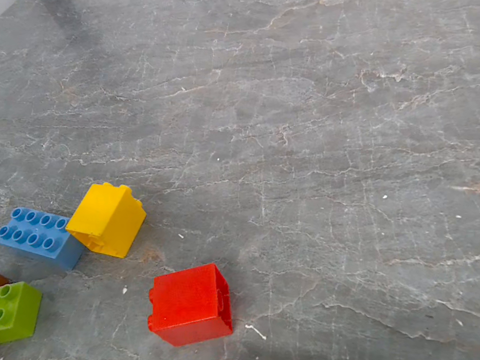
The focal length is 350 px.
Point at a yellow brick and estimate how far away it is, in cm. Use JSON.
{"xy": [109, 216], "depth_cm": 24.0}
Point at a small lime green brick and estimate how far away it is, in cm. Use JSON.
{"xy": [3, 321], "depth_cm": 22.7}
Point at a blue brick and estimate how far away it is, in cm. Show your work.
Pixel: (33, 233)
Edges: (34, 257), (50, 213)
Apparent span = sqrt((50 - 34)^2 + (257 - 213)^2) = 47 px
Actual span: about 3.3 cm
Distance from the camera = focal length * actual span / apparent span = 350 * 3.3 / 47 = 24.6 cm
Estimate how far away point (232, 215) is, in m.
0.260
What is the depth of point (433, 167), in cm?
24.6
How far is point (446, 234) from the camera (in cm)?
21.9
